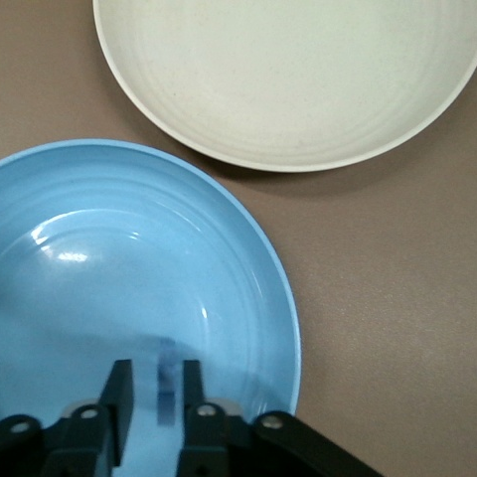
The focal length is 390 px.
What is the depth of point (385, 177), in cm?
20.4
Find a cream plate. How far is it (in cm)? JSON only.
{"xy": [288, 89], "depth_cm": 20.9}
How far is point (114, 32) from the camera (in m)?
0.202
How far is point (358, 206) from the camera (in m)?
0.203
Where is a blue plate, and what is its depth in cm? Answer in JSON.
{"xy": [11, 297], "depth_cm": 20.2}
